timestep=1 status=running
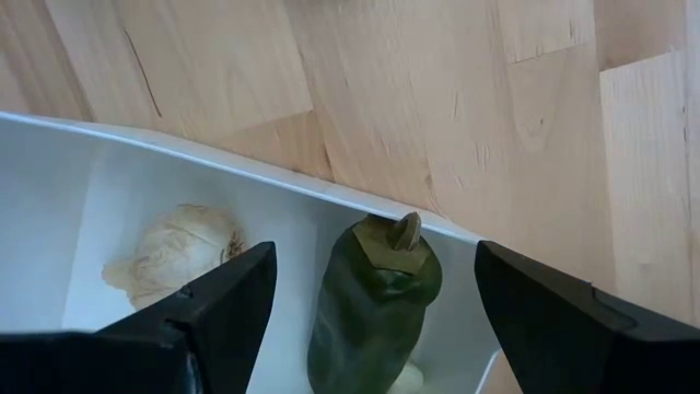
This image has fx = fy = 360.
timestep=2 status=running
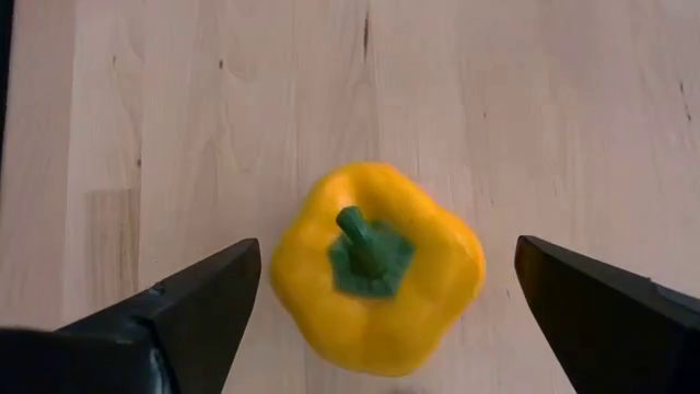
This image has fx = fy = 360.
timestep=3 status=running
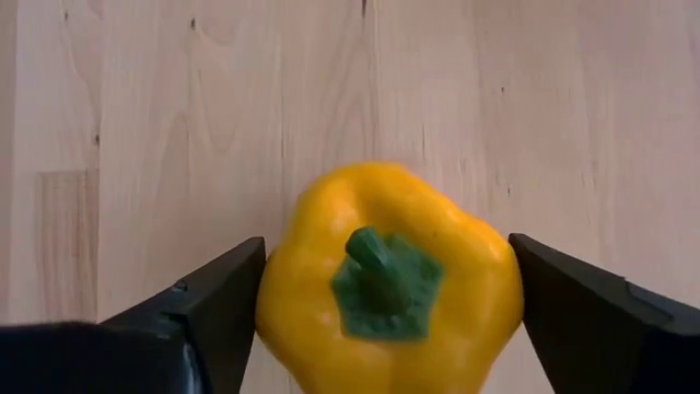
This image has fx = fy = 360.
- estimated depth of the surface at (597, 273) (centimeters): 8
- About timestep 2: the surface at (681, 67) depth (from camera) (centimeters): 19
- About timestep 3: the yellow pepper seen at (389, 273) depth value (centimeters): 8
